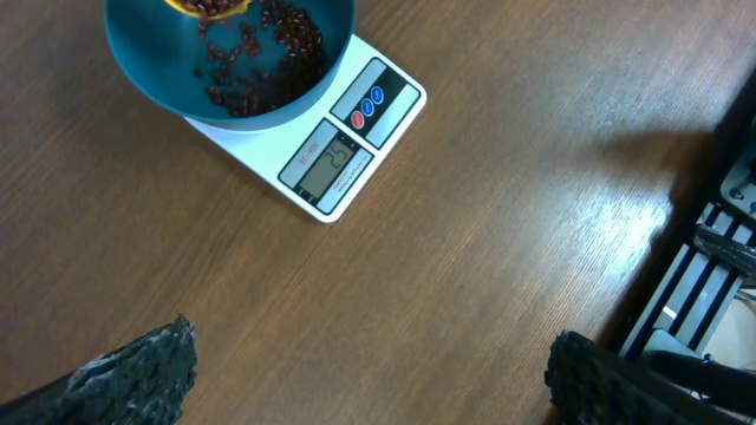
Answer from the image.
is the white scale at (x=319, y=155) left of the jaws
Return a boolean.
true
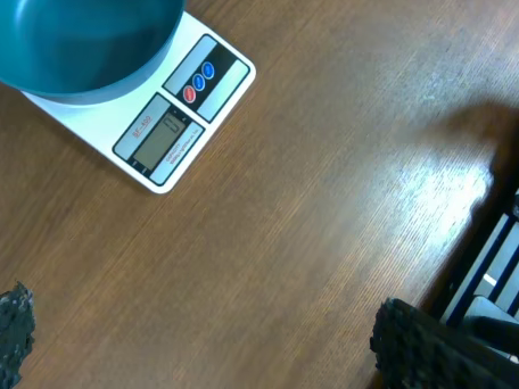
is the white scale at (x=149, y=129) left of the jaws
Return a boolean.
true
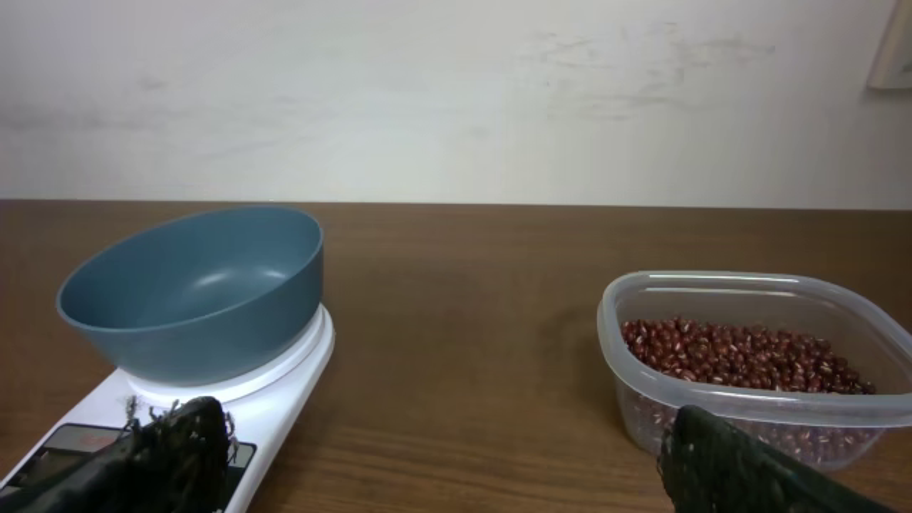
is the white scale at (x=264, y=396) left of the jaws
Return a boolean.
true
